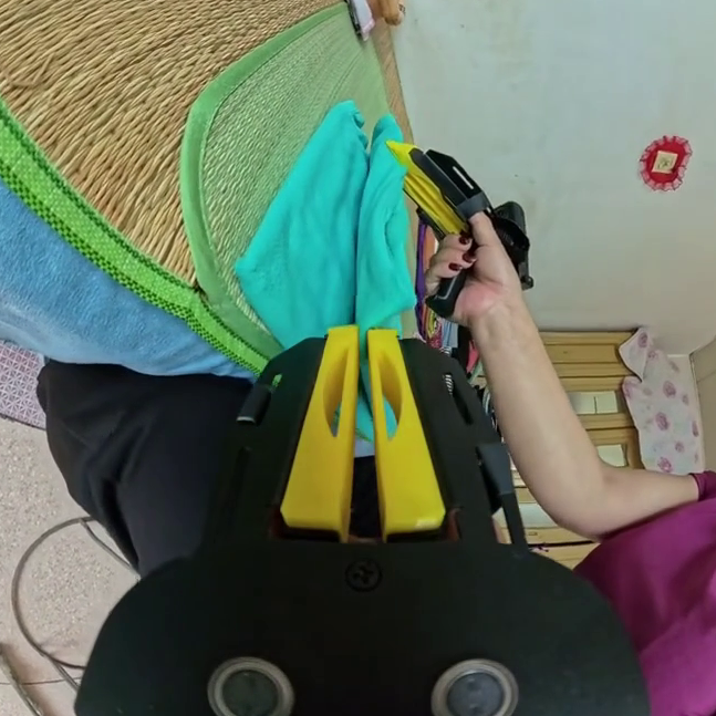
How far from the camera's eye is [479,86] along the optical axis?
3.862 ft

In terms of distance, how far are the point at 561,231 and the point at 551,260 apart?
35.1 cm

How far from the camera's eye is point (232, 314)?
0.266 metres

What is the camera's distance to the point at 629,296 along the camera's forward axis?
93.76 inches

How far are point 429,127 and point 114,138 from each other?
1895 mm

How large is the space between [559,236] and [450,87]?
1424 mm

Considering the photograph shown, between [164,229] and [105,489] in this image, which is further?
[105,489]

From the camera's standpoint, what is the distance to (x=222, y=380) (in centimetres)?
35.4

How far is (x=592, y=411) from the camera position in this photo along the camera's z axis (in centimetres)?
278.0

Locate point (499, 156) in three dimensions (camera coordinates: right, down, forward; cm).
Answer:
(87.5, -122.9, 155.7)

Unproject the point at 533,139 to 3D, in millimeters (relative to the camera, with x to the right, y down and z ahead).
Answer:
(1039, -1267, 1381)

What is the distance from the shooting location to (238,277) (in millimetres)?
268

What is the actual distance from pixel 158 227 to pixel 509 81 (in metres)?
1.858

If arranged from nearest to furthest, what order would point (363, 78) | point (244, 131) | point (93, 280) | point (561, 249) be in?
point (93, 280) < point (244, 131) < point (363, 78) < point (561, 249)

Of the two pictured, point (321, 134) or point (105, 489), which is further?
point (321, 134)

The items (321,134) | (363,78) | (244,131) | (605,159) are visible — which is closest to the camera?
(244,131)

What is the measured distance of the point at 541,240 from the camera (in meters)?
2.112

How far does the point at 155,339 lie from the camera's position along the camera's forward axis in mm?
227

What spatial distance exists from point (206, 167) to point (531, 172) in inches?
83.20

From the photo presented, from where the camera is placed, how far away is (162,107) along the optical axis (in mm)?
163

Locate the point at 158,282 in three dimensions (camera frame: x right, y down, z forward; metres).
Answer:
(-0.139, -0.050, 0.187)

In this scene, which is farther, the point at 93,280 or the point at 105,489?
the point at 105,489

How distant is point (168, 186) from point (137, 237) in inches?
2.09
